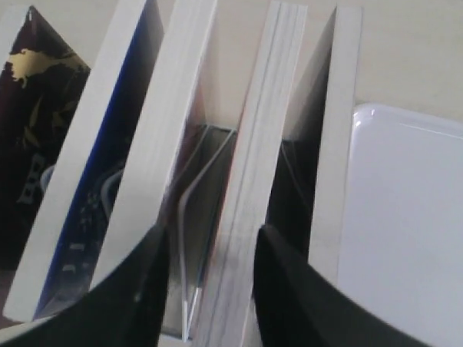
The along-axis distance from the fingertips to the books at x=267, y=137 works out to 3.0 cm.
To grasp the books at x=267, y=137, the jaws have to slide right.
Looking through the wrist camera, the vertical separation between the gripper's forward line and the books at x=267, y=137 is 2.9 cm up.
